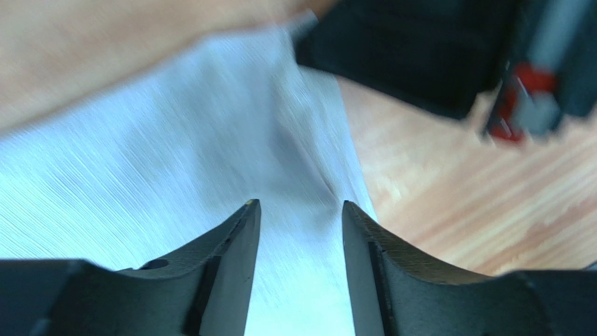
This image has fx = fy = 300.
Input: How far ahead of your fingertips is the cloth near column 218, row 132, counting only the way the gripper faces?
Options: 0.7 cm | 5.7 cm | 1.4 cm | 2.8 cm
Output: 2.8 cm
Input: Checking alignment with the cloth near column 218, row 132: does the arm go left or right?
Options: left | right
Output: left
